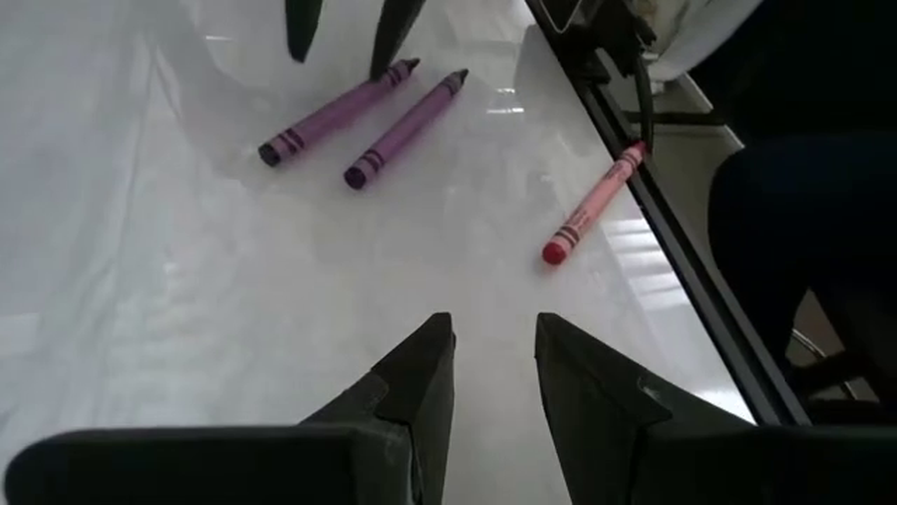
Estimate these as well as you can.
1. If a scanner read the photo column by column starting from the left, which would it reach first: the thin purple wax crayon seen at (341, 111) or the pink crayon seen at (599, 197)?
the thin purple wax crayon
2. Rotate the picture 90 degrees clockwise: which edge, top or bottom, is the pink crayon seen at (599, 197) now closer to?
bottom
